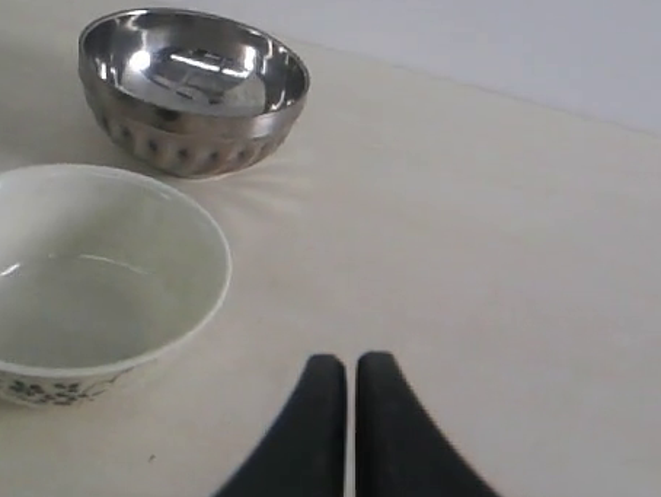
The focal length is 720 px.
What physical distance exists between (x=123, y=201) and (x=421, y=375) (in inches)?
6.85

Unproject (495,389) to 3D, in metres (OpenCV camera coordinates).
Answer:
(0.086, 0.074, 0.376)

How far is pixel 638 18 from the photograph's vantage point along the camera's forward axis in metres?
0.617

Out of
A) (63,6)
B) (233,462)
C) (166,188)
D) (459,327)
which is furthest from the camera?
(63,6)

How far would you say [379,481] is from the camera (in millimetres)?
81

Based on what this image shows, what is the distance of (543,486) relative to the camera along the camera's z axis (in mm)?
336

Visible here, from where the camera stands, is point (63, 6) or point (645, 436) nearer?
point (645, 436)

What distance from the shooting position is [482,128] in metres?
0.618

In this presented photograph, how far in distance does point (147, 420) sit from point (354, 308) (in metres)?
0.131

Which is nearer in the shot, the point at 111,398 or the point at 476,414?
the point at 111,398

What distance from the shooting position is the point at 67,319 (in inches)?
13.42

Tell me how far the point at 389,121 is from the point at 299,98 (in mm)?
163

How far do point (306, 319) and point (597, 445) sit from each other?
160 mm

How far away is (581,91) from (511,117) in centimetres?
7.8

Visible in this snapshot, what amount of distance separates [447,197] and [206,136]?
0.637 ft

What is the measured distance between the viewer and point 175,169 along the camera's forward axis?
429 millimetres

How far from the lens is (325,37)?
26.16 inches

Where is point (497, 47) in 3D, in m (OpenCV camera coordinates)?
(0.154, -0.186, 0.651)

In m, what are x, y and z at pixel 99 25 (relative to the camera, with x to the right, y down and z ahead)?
(-0.141, -0.137, 0.443)

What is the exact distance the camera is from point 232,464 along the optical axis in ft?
1.011

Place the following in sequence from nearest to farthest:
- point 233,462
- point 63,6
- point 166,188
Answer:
point 233,462 < point 166,188 < point 63,6

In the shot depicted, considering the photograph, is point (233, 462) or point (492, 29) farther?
point (492, 29)

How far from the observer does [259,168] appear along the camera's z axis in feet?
1.592
